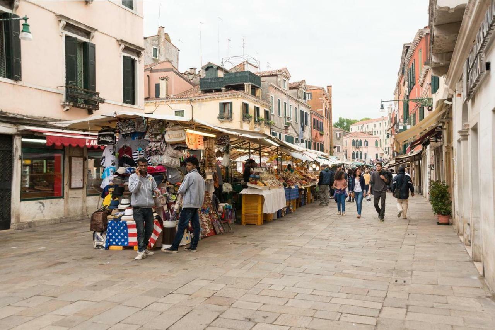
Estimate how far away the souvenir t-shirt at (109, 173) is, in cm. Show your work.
Opposite edges: (100, 176), (116, 169)
Actual size ≈ 35.8 cm
Size in the image = √((116 - 100)² + (176 - 169)²) = 17 px
Focal length ≈ 420 px
Distance = focal length · actual size / size in the image = 420 · 35.8 / 17 = 884.5 cm
